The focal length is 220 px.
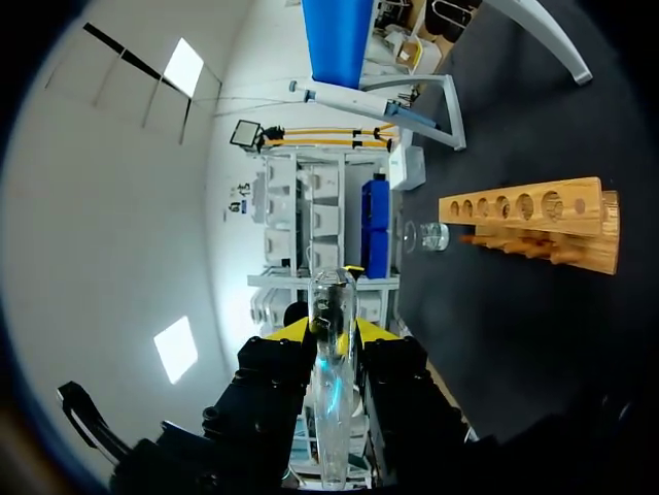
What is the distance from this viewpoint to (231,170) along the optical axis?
2348 millimetres

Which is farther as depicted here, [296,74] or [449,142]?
[296,74]

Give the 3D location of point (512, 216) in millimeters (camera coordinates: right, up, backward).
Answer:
(152, 21, -138)

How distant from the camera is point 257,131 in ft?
5.207

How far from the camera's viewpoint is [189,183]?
2.033 meters

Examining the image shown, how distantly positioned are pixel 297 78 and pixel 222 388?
4543 millimetres

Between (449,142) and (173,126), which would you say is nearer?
(449,142)

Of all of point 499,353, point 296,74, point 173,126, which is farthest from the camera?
point 296,74

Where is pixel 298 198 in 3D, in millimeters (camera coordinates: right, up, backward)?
(-347, 412, -2063)

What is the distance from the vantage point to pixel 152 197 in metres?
1.454

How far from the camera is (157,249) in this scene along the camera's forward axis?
1552 mm

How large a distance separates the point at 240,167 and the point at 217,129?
710mm

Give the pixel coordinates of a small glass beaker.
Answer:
[434, 236]

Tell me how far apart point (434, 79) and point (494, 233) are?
0.308m

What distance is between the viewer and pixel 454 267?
380 millimetres

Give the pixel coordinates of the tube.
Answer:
(333,392)

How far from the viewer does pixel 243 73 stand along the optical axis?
2.203 meters

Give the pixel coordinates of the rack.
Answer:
(530, 217)

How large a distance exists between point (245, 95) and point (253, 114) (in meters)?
0.394

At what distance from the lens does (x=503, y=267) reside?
0.237m
